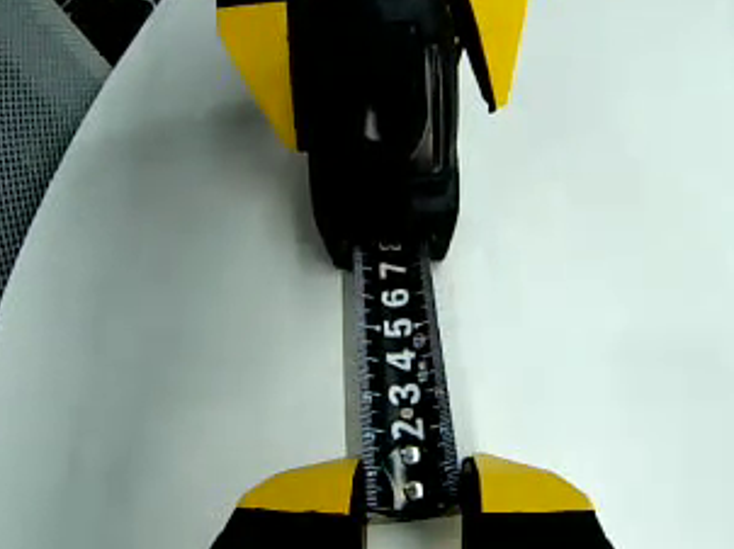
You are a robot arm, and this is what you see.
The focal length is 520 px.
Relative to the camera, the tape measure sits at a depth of 0.13 metres.
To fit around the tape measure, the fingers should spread 0.02 metres.
